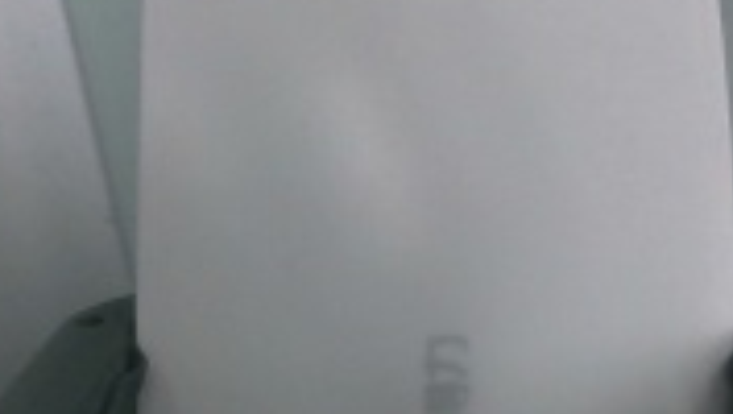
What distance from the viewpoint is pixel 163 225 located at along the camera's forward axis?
0.08 m

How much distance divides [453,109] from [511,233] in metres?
0.01

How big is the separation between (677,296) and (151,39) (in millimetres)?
53

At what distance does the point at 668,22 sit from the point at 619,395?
0.04 m

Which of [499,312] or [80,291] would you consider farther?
[80,291]

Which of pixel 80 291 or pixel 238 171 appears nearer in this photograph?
pixel 238 171

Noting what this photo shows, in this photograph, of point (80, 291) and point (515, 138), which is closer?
point (515, 138)

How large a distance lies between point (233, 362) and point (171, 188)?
1.7 centimetres

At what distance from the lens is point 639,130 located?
0.277 ft

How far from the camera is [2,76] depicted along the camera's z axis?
152 mm

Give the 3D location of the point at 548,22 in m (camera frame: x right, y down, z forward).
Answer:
(0.017, -0.017, 0.087)

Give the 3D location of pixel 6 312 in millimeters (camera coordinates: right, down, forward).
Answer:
(-55, 16, 136)

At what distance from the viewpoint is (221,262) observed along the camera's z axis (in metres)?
0.08

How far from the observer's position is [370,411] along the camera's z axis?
0.07 meters

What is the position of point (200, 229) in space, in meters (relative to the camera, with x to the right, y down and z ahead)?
(-0.015, 0.002, 0.079)

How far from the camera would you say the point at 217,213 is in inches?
3.14

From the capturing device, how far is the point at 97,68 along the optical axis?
0.16 meters

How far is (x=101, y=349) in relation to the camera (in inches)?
3.03

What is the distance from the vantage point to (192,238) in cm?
7.9
